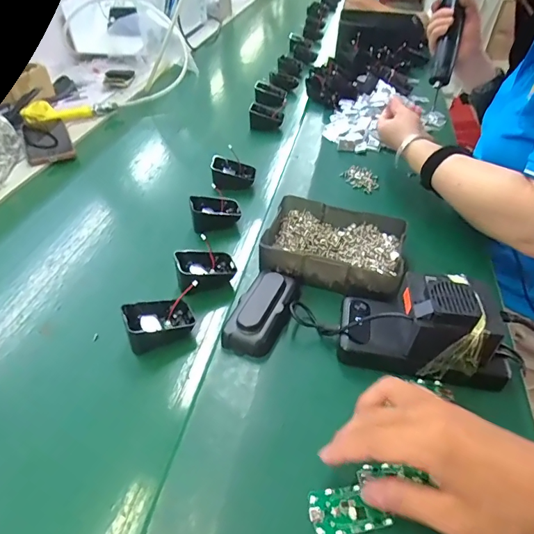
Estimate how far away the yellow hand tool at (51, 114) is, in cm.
85.1
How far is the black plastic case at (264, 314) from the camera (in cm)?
44.1
